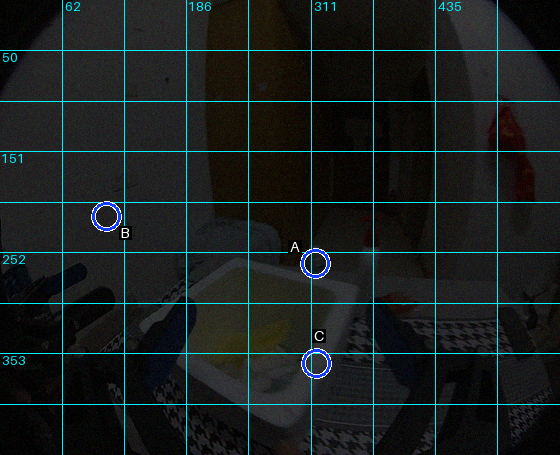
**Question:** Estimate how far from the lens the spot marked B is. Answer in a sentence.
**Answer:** Relative to the camera, the spot marked B sits at a depth of 81.0 cm.

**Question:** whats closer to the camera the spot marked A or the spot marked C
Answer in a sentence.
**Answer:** Between the spot marked A and the spot marked C, the one closer to the camera is the spot marked C.

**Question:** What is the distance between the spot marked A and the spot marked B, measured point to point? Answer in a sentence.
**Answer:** distance from the spot marked A to the spot marked B is roughly 103.3 cm

